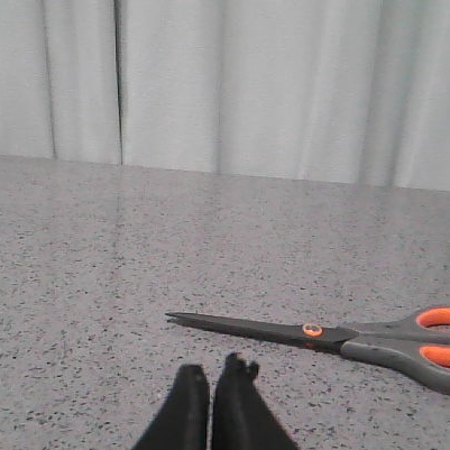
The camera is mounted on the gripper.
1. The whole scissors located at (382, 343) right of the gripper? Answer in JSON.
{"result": true}
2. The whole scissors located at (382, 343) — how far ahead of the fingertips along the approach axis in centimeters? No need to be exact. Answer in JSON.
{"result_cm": 16}
